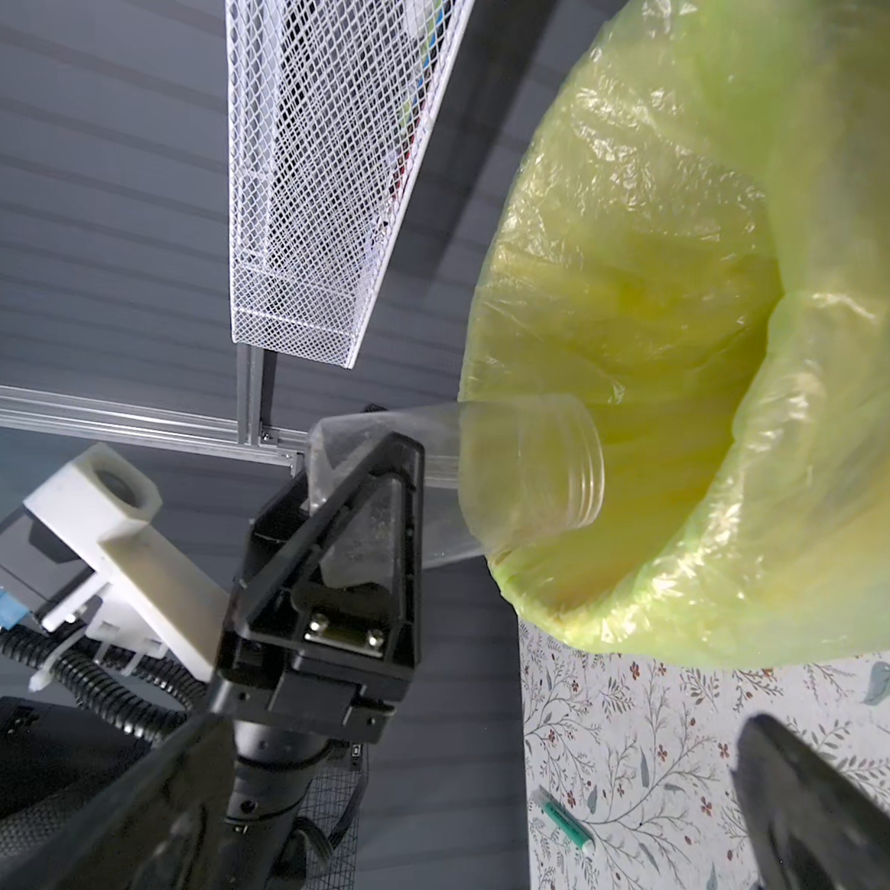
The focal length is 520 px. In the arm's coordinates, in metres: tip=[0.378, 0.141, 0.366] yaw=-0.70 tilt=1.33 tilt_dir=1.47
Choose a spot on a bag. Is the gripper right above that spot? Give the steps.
Bag: pixel (845, 215)
Going straight down, the gripper lands: right of the picture
Offset right in the picture ≈ 0.053 m, after correcting for the viewing angle (in raw pixels, the point is left of the landing spot)
Offset up in the picture ≈ 0.103 m
Picture right, in the arm's axes = (cos(yaw), sin(yaw)) = (cos(-0.70), sin(-0.70)) = (0.765, -0.644)
Picture up, in the arm's axes = (-sin(yaw), cos(yaw)) = (0.644, 0.765)
Move = offset right × picture right + offset up × picture up = 0.053 × (0.765, -0.644) + 0.103 × (0.644, 0.765) = (0.107, 0.045) m
New position = tip + move = (0.378, 0.141) + (0.107, 0.045) = (0.485, 0.186) m
Length of the move = √(0.107² + 0.045²) = 0.116 m
Lined up (within 0.02 m)? 0.116 ≥ 0.02, so no
